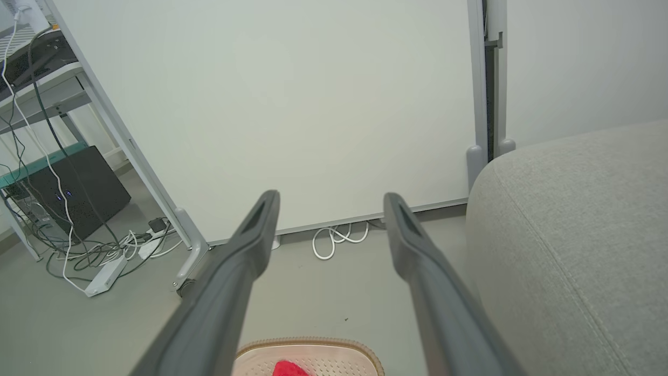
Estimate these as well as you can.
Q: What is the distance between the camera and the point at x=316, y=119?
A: The camera is 69.9 cm from the point at x=316, y=119.
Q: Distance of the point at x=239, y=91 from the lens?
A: Around 68.1 cm.
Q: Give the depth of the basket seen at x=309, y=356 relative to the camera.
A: Approximately 47.1 cm.
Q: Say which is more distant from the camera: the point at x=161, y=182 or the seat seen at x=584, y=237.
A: The point at x=161, y=182, it's more distant.
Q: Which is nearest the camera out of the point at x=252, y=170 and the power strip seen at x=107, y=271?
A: The point at x=252, y=170 is closer.
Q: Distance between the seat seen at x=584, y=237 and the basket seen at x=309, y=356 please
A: About 44.5 cm apart.
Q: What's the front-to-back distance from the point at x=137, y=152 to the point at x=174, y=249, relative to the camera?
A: It's 35.2 cm deeper.
